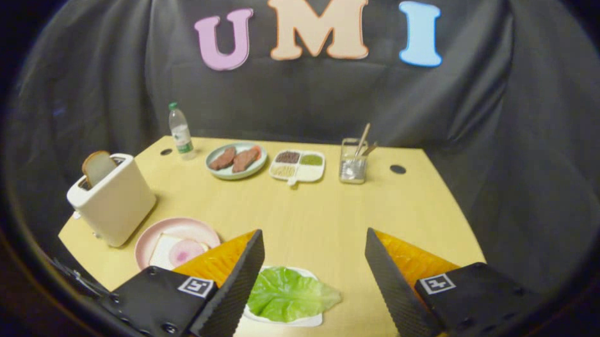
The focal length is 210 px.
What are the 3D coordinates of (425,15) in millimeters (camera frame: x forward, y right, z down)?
(435, 425, -607)

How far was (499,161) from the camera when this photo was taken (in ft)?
1.81

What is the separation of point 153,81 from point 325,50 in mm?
838

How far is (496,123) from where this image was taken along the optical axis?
0.55 m

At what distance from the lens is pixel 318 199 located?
531mm

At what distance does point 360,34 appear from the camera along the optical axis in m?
0.56

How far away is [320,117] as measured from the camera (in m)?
0.79

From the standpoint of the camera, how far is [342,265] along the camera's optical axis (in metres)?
0.35

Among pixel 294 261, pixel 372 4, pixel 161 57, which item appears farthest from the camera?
pixel 161 57

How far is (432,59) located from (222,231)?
2.925 feet

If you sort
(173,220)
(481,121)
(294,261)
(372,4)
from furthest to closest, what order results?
(481,121), (372,4), (173,220), (294,261)

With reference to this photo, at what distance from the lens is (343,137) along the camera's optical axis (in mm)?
822

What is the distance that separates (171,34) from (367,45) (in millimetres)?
863

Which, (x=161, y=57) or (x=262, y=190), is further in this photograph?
(x=161, y=57)

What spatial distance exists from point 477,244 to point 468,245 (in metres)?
0.03

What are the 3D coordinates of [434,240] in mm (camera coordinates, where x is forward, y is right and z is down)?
(377, 294, 194)

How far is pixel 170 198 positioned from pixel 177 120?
294 millimetres

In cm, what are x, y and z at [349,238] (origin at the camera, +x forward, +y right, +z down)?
(41.4, 10.2, 17.1)

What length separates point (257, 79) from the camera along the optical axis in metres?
0.73

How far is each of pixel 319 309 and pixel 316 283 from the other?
56 millimetres

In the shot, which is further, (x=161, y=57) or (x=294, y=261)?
(x=161, y=57)

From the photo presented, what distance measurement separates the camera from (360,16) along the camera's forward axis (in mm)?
511

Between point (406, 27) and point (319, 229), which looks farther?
point (406, 27)
